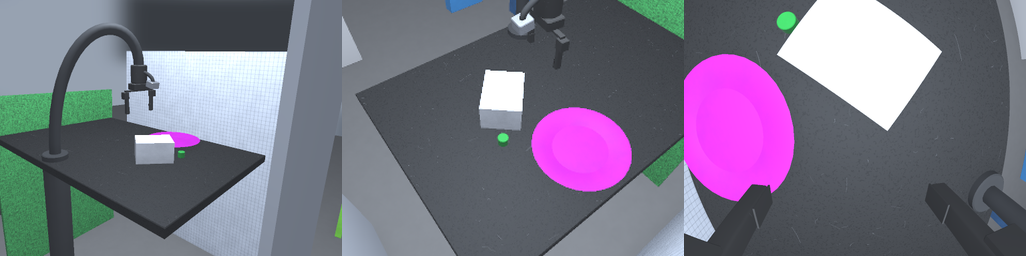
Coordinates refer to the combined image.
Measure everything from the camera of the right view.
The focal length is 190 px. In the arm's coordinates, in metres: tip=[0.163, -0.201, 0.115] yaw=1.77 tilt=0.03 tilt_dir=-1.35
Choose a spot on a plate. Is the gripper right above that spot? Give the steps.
Plate: at (733, 126)
Going straight down, the gripper lands at: (846, 134)
Offset right in the picture ≈ -0.180 m
Offset up in the picture ≈ 0.009 m
Picture right, in the arm's axes = (cos(yaw), sin(yaw)) = (cos(1.77), sin(1.77)) = (-0.198, 0.980)
Picture up, in the arm's axes = (-sin(yaw), cos(yaw)) = (-0.980, -0.198)
Move = offset right × picture right + offset up × picture up = -0.180 × (-0.198, 0.980) + 0.009 × (-0.980, -0.198) = (0.027, -0.178) m
Target = tip + move = (0.163, -0.201) + (0.027, -0.178) = (0.190, -0.379) m
Distance to move = √(0.027² + (-0.178)²) = 0.180 m
Lined up (within 0.02 m)? 0.180 ≥ 0.02, so no
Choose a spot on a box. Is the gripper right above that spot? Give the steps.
Box: at (861, 52)
Going straight down, the gripper lands at: (846, 134)
Offset right in the picture ≈ 0.010 m
Offset up in the picture ≈ 0.101 m
Picture right, in the arm's axes = (cos(yaw), sin(yaw)) = (cos(1.77), sin(1.77)) = (-0.198, 0.980)
Picture up, in the arm's axes = (-sin(yaw), cos(yaw)) = (-0.980, -0.198)
Move = offset right × picture right + offset up × picture up = 0.010 × (-0.198, 0.980) + 0.101 × (-0.980, -0.198) = (-0.101, -0.010) m
Target = tip + move = (0.163, -0.201) + (-0.101, -0.010) = (0.062, -0.211) m
Distance to move = √((-0.101)² + (-0.010)²) = 0.101 m
Lined up (within 0.02 m)? 0.101 ≥ 0.02, so no
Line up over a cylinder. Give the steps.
Cylinder: at (787, 22)
Going straight down, the gripper lands at: (846, 134)
Offset right in the picture ≈ -0.081 m
Offset up in the picture ≈ 0.157 m
Picture right, in the arm's axes = (cos(yaw), sin(yaw)) = (cos(1.77), sin(1.77)) = (-0.198, 0.980)
Picture up, in the arm's axes = (-sin(yaw), cos(yaw)) = (-0.980, -0.198)
Move = offset right × picture right + offset up × picture up = -0.081 × (-0.198, 0.980) + 0.157 × (-0.980, -0.198) = (-0.138, -0.110) m
Target = tip + move = (0.163, -0.201) + (-0.138, -0.110) = (0.025, -0.311) m
Distance to move = √((-0.138)² + (-0.110)²) = 0.176 m
Already lined up (within 0.02 m)? 0.176 ≥ 0.02, so no
